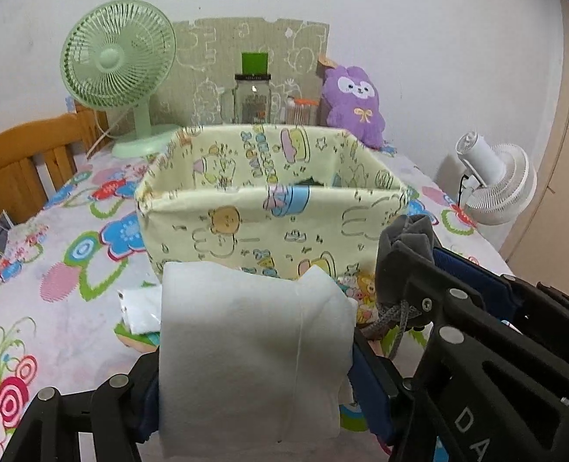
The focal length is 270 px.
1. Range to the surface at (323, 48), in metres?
Approx. 0.554 m.
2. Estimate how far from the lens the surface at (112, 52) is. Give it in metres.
Approx. 0.296 m.
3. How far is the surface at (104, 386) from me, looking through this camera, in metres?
Approx. 0.059 m.
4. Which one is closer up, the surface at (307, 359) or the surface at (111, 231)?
The surface at (307, 359).
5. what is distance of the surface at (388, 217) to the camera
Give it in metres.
Approx. 0.190 m.
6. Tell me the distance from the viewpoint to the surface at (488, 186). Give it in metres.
Approx. 0.628 m.
